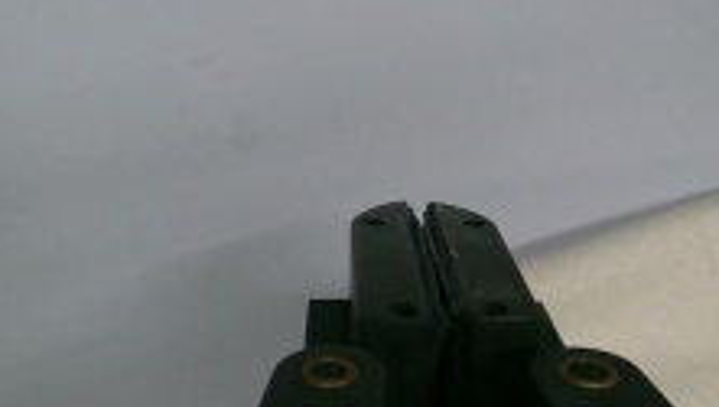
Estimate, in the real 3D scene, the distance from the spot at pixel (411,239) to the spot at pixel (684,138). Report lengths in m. Just about 0.103 meters.
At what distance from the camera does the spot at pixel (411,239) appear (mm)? Close to 105 millimeters.
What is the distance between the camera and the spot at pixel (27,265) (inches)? 4.9 inches, roughly.
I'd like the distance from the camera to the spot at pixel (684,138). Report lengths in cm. 17.5 centimeters or so.
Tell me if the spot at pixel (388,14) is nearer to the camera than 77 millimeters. Nope.
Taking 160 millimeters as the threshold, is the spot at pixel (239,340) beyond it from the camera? Nope.
